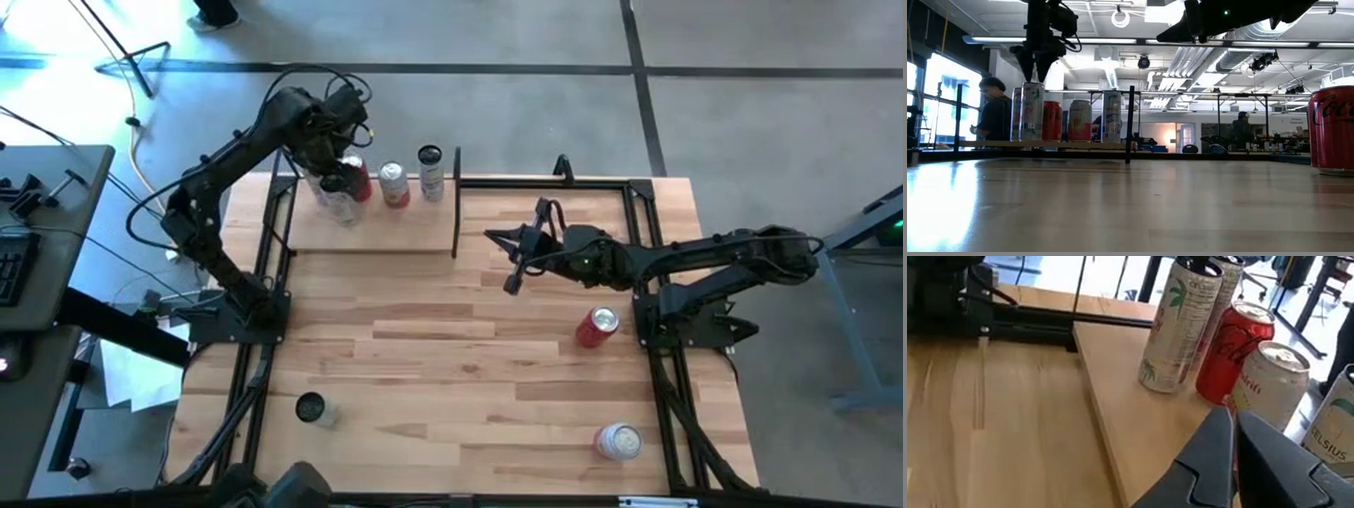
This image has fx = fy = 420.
### Depth of the spot at (1177, 501) from the viewer, in centimetres? Format: JSON
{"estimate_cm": 6.1}

### How far away from the viewer does the spot at (1339, 270) sit, in centimetres? Format: JSON
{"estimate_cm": 341.0}

### What's farther from the viewpoint: the spot at (1338, 281) or the spot at (933, 307)? Format: JSON
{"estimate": "spot at (1338, 281)"}

### Depth-wise, the spot at (1036, 324) or the spot at (1341, 279): which comes first? Format: JSON
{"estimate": "spot at (1036, 324)"}

### What's the distance to the spot at (1254, 471) from the camera position, in centimetres? Format: JSON
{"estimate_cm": 7.8}

### Now find how far the spot at (1341, 279) is from the spot at (1254, 471). Report lengths in centimetres. Format: JSON
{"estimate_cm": 397.6}

### What is the true 3D distance from the spot at (1036, 324) to the spot at (1177, 501), in centimetres? Format: JSON
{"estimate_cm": 60.1}

